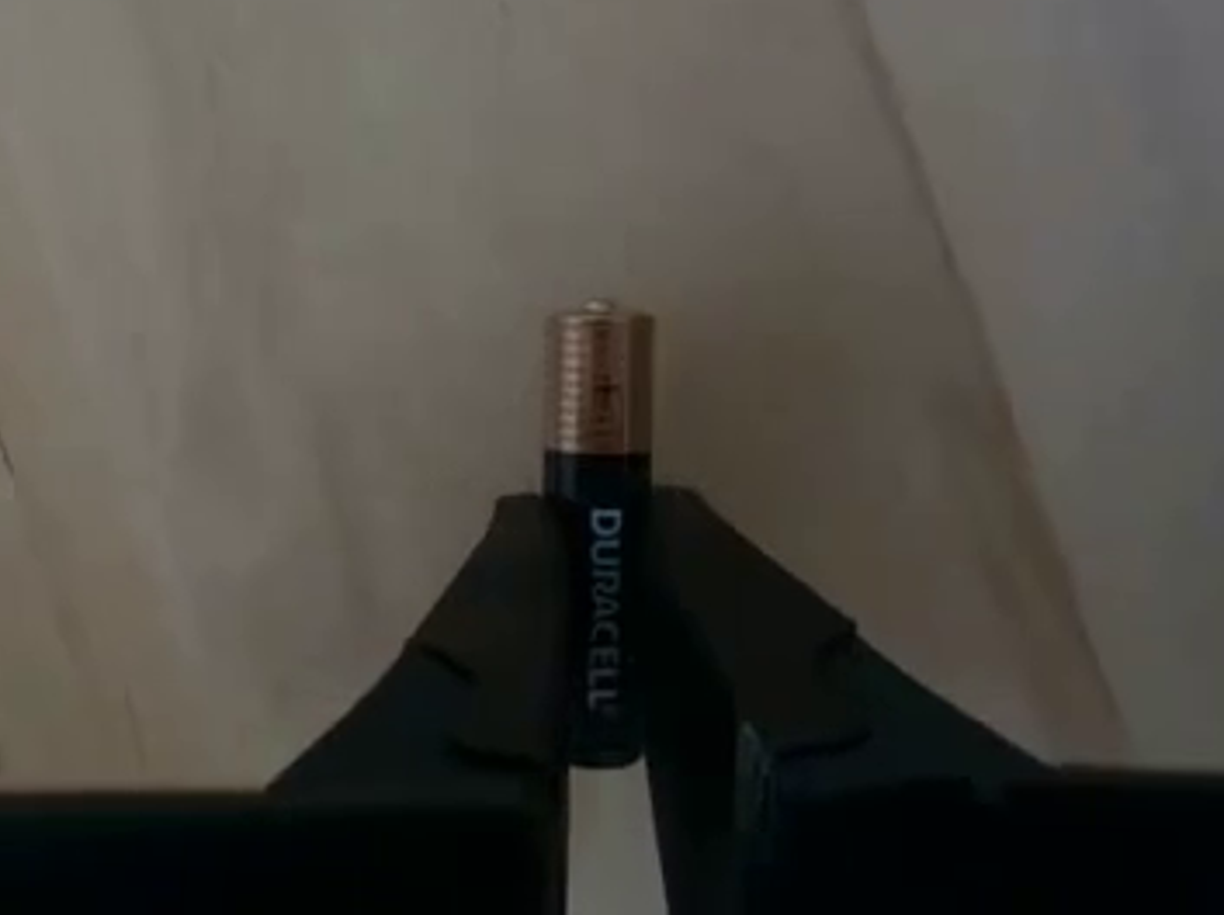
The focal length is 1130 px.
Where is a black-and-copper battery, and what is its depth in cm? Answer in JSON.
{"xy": [601, 334], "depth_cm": 10.2}
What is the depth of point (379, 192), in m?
0.123
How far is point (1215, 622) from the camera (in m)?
0.111
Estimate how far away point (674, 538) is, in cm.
9.2
